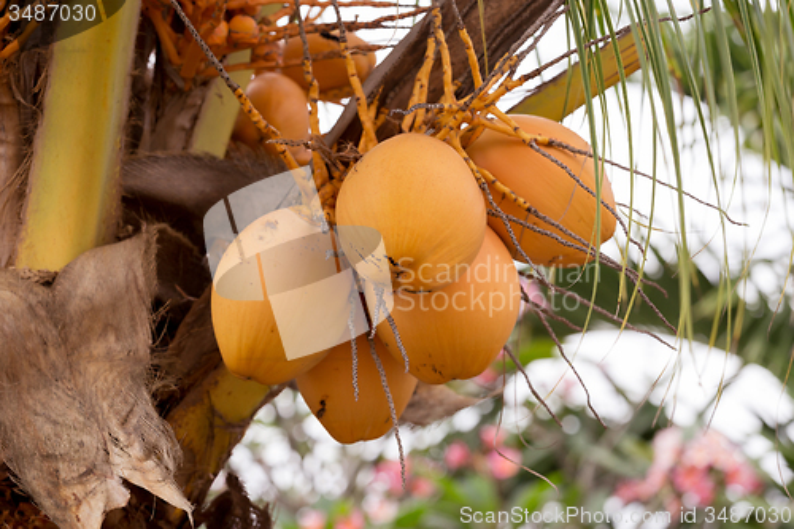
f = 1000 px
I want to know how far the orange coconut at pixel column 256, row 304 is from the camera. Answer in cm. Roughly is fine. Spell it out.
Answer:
One hundred fifteen centimetres
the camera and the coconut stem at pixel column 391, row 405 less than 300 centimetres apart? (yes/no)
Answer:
Yes
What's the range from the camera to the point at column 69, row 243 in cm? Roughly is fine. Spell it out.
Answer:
One hundred thirty-three centimetres
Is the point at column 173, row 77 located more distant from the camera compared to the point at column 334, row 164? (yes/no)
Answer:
Yes
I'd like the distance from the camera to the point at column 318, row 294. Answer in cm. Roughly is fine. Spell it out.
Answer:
One hundred sixteen centimetres
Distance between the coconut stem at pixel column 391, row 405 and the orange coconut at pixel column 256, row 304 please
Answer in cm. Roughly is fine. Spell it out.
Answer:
Nineteen centimetres
